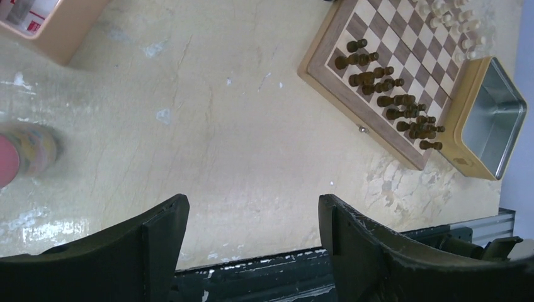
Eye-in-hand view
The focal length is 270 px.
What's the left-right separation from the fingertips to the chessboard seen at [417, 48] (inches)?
9.7 to the right
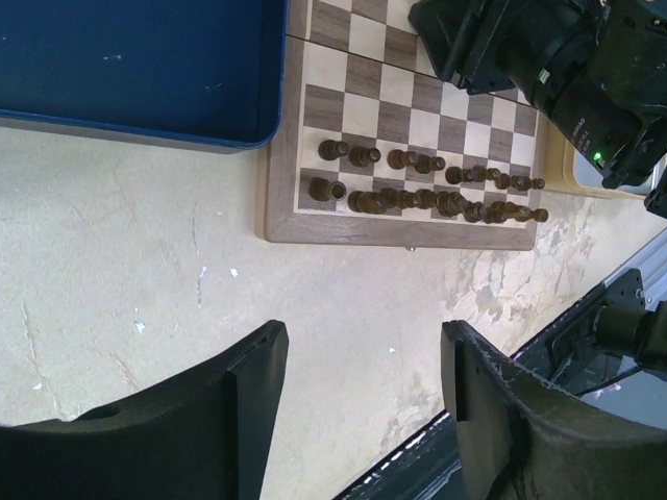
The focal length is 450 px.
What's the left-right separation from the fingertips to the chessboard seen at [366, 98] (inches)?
0.5 to the left
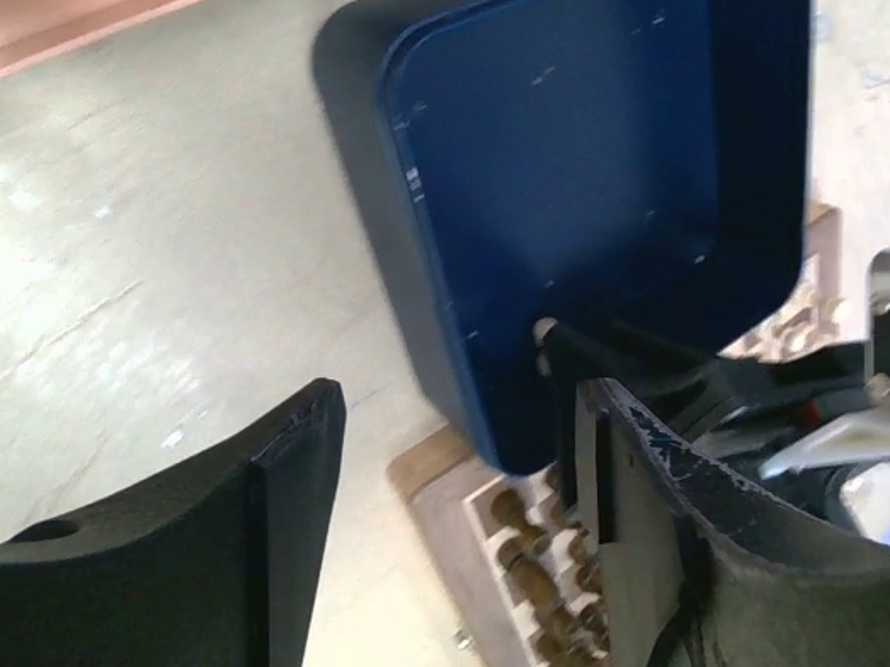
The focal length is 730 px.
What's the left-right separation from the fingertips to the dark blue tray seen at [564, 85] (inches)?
1.2 to the right
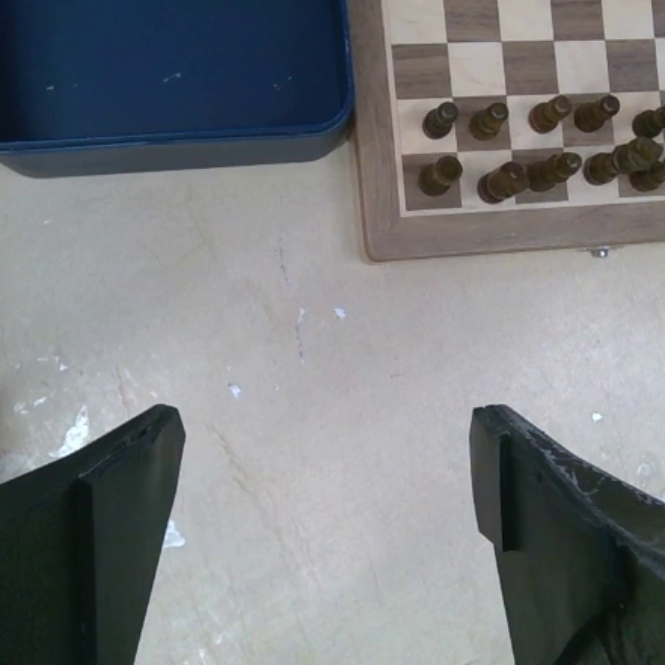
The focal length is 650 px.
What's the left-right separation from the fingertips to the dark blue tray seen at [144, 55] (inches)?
4.4 to the left
